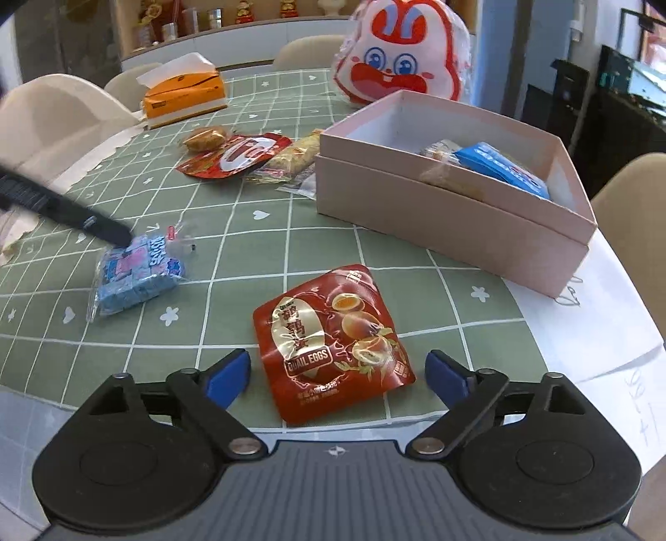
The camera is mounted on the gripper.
What is the distance between the camera and the pink box near (454, 187)? Round it. Answer: Roughly 7 in from the viewpoint.
Tell me which of the orange tissue box near (183, 98) and the round pastry near (206, 137) is more distant from the lens. Answer: My answer is the orange tissue box.
From where the camera sits, does the spot at pixel (487, 48) lie nearer than the rabbit-face bag near (400, 67)? Answer: No
